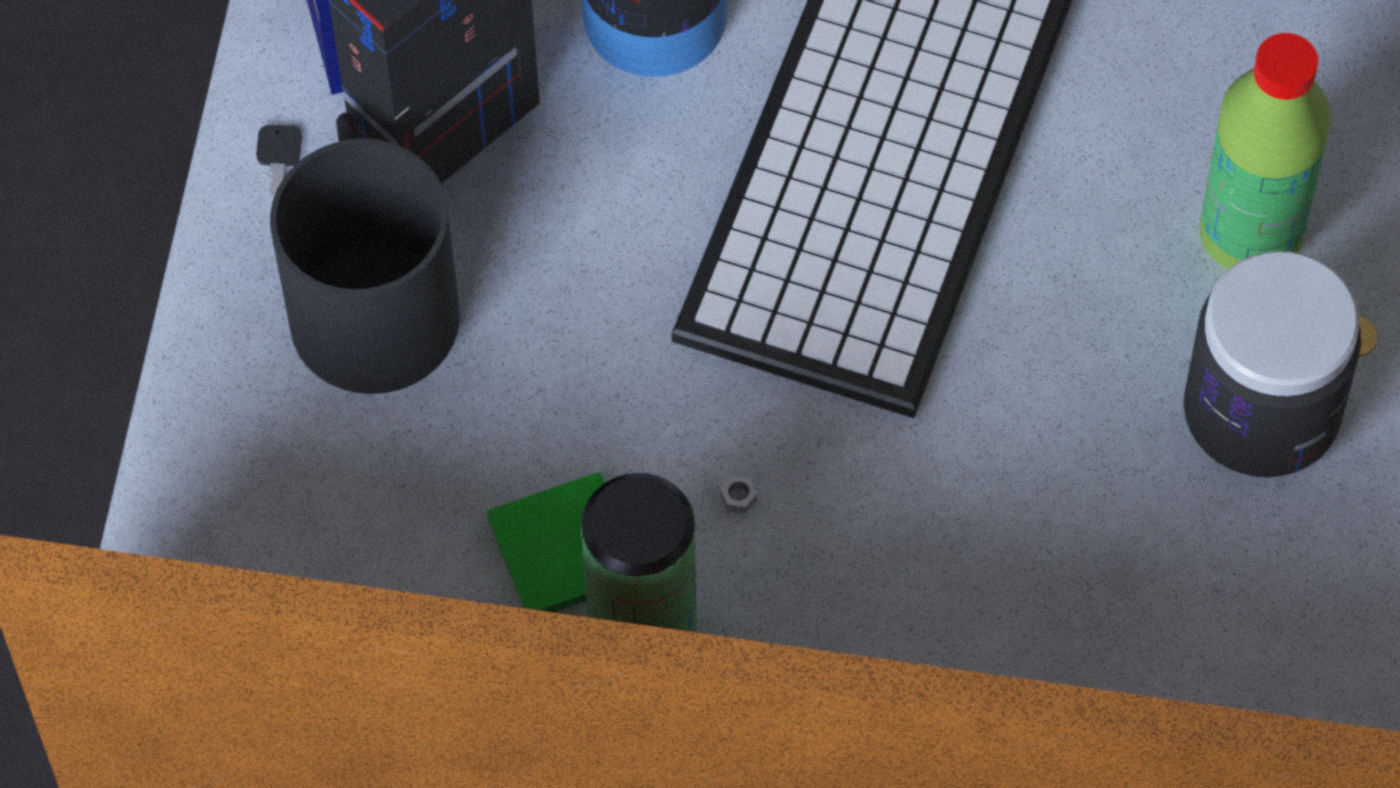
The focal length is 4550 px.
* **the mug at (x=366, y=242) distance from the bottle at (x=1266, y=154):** 0.5 m
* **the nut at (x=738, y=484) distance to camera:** 2.3 m
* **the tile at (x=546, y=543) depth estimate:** 2.3 m
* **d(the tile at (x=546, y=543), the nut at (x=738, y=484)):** 0.1 m
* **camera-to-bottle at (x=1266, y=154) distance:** 2.2 m
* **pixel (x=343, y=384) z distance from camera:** 2.3 m
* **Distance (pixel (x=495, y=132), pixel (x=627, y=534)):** 0.3 m
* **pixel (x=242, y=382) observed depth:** 2.3 m
